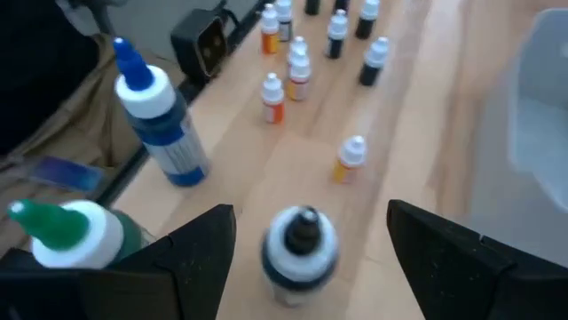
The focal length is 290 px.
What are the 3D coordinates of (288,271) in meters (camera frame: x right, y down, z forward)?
(0.001, 0.042, 0.109)

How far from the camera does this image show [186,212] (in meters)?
0.214

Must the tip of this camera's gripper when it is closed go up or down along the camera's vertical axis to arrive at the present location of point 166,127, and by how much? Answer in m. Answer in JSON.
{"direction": "up", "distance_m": 0.038}

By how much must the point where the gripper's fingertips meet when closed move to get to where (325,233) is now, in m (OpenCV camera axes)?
(0.005, 0.010, 0.004)

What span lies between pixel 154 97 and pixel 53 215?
0.242ft

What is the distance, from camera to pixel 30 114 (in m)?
0.450

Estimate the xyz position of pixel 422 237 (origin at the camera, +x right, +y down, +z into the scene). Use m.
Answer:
(0.040, 0.023, 0.085)

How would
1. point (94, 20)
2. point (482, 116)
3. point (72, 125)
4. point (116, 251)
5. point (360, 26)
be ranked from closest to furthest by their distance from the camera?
point (116, 251) < point (482, 116) < point (360, 26) < point (72, 125) < point (94, 20)

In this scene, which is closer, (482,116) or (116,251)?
(116,251)

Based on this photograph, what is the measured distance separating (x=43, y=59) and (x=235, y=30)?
0.343 metres

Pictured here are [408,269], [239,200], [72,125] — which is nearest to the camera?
[408,269]

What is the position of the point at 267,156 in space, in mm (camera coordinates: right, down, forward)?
(-15, -3, 242)

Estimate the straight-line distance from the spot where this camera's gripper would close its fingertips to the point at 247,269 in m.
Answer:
0.108

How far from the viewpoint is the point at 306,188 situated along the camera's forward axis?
0.228m

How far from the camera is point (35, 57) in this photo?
0.437 metres

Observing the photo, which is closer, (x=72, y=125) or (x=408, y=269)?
(x=408, y=269)

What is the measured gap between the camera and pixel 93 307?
39mm

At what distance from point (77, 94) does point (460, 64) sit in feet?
1.990

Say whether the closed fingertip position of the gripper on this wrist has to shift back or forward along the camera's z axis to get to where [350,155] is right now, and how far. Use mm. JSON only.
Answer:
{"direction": "forward", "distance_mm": 97}

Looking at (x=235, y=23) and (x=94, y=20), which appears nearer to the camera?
(x=235, y=23)

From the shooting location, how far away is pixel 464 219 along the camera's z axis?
0.219 m

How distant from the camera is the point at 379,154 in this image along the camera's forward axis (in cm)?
24.9

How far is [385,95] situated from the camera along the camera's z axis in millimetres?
285

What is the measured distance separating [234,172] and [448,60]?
0.264 m

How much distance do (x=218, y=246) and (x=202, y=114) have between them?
7.80 inches

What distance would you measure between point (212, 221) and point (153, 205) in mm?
152

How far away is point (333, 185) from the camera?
0.759ft
